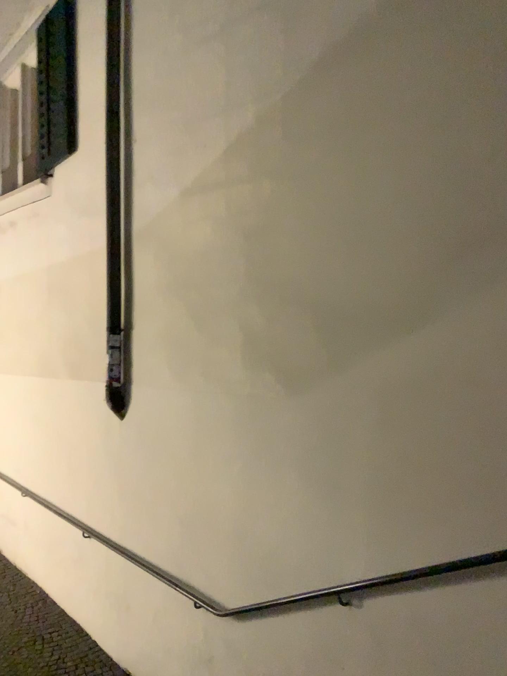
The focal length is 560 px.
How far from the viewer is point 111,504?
13.4ft

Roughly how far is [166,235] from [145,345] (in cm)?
75

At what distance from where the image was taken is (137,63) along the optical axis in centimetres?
367

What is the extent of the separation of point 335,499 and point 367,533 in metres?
0.20

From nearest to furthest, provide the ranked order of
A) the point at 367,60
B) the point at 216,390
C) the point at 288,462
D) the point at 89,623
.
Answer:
the point at 367,60
the point at 288,462
the point at 216,390
the point at 89,623

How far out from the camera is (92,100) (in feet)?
14.3

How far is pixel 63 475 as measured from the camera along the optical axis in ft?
15.7

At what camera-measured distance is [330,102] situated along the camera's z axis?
2.40 meters

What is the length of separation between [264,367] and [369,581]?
1.05 meters

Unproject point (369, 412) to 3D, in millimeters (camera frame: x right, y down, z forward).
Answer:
(476, 330, 2285)

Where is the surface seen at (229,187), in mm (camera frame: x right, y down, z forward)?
(-120, -758, 2980)

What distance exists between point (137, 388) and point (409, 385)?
7.08 feet

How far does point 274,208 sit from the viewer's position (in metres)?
2.71

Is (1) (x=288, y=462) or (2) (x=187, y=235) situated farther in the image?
(2) (x=187, y=235)

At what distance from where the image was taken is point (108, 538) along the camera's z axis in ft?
13.5

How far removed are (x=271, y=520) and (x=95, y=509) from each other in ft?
6.83

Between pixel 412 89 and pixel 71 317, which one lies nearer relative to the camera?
pixel 412 89

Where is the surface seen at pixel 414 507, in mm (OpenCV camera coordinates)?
(610, 663, 2117)

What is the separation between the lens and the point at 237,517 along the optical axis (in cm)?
295

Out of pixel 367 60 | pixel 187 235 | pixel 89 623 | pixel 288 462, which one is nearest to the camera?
pixel 367 60

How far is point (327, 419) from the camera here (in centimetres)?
246

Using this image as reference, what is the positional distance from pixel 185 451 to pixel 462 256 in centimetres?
203

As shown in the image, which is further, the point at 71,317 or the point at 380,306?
the point at 71,317
